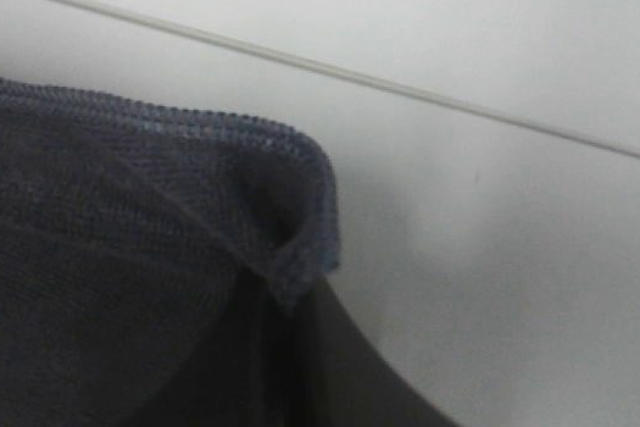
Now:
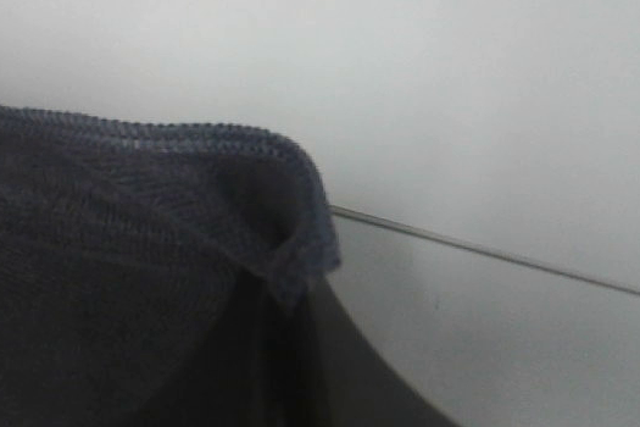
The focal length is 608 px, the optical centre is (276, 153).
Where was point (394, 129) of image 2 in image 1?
out of view
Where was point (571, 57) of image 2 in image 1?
out of view
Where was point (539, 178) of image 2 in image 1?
[597, 46]
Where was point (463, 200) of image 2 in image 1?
[512, 70]
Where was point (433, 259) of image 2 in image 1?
[476, 131]
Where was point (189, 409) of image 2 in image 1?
on the gripper
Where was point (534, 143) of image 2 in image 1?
[594, 7]
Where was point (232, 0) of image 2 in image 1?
out of view
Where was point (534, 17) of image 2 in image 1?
out of view
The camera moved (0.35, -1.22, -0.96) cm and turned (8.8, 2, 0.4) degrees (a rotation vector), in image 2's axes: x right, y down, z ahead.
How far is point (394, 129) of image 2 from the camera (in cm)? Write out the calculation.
Match in image 1: out of view, so can't triangulate
Depth ≈ 21.1 cm
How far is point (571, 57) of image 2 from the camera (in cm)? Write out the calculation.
Match in image 1: out of view, so can't triangulate
Depth ≈ 21.7 cm
